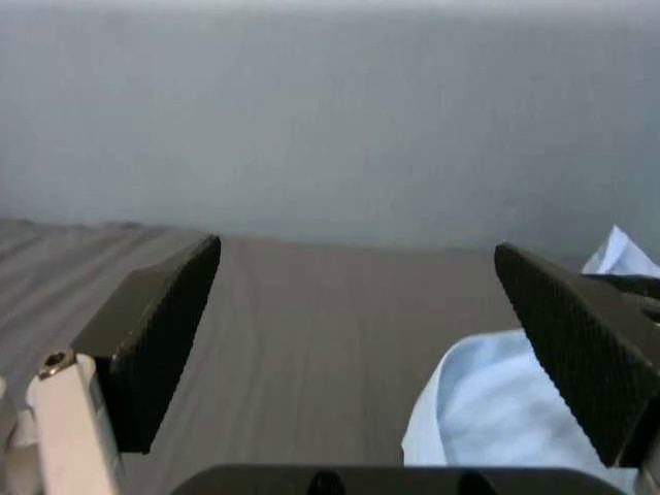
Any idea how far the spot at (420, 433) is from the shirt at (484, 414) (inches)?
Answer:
2.7 inches.
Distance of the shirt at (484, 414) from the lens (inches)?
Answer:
12.7 inches.
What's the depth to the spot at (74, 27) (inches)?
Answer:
23.7 inches.
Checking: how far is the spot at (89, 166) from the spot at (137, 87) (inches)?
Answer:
6.9 inches.
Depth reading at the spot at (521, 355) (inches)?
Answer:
14.1 inches.
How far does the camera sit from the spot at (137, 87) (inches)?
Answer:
24.8 inches.
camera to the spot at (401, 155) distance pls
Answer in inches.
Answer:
25.7 inches.
